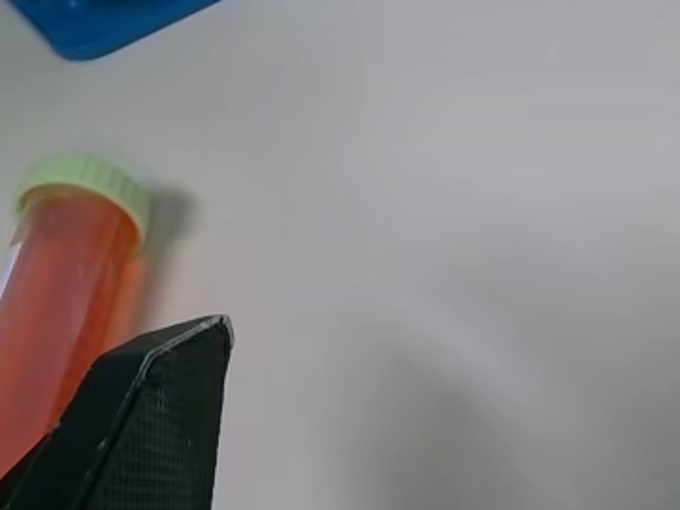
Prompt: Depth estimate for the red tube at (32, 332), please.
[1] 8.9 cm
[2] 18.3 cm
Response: [2] 18.3 cm

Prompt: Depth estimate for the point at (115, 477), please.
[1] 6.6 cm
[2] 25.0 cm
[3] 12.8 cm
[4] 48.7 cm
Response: [1] 6.6 cm

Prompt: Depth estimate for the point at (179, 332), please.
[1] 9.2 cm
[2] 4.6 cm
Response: [1] 9.2 cm

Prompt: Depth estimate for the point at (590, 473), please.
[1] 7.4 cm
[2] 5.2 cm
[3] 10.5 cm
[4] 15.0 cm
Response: [4] 15.0 cm

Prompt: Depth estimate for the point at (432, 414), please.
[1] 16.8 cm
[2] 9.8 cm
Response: [1] 16.8 cm

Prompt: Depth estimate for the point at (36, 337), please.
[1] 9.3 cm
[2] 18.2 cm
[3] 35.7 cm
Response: [2] 18.2 cm

